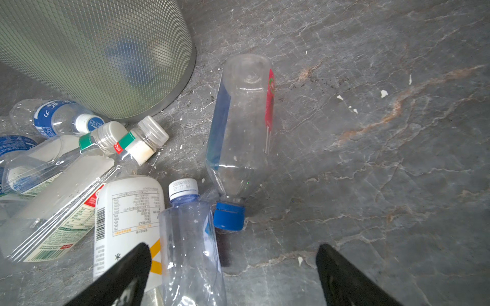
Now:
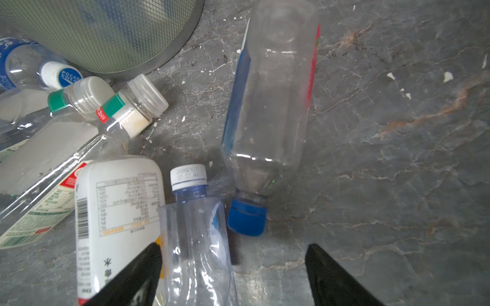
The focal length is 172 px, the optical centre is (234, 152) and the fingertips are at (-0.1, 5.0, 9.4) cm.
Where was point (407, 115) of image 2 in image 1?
[356, 126]
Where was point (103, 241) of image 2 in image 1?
[115, 240]
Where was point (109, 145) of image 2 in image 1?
[122, 173]
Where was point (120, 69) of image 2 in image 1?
[133, 114]
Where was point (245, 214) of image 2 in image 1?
[227, 212]
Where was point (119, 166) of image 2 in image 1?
[129, 182]
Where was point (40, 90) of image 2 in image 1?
[73, 135]
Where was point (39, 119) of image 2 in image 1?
[71, 157]
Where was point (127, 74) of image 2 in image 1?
[138, 117]
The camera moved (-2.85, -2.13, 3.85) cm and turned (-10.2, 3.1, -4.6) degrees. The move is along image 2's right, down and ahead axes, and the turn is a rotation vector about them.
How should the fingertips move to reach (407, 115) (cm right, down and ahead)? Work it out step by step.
In image 1: (356, 126)
Lens distortion: small
Without the rotation = (356, 126) rotated by (10.2, -3.1, 4.6) degrees = (350, 105)
Parallax in x = 350 - 407 = -57 px
Pixels from centre = 350 - 234 = 116 px
Depth = (focal length * move right - pixels from centre * move ahead) / parallax = (172 * (-2.85) - 116 * 3.85) / (-57) = (-490.2 - 446.6) / (-57) = -936.8 / (-57) = 16.4 cm
Right of the camera: about 16.6 cm
Down from the camera: about -3.3 cm
Offset = (right, down, depth) - fingertips = (16.6, -3.3, 16.4) - (-0.1, 5.0, 9.4) = (16.7, -8.3, 7.0) cm
Between the fingers? no
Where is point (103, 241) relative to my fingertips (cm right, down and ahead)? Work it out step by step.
In image 1: (115, 240)
Lens distortion: small
Without the rotation = (115, 240) rotated by (10.2, -3.1, 4.6) degrees = (104, 197)
Parallax in y = 197 - 241 = -44 px
Pixels from centre = 197 - 152 = 45 px
Depth = (focal length * move down - pixels from centre * move ahead) / parallax = (172 * (-2.13) - 45 * 3.85) / (-44) = (-366.36 - 173.25) / (-44) = -539.61 / (-44) = 12.3 cm
Right of the camera: about -9.3 cm
Down from the camera: about 5.9 cm
Offset = (right, down, depth) - fingertips = (-9.3, 5.9, 12.3) - (-0.1, 5.0, 9.4) = (-9.2, 0.9, 2.9) cm
Between the fingers? no
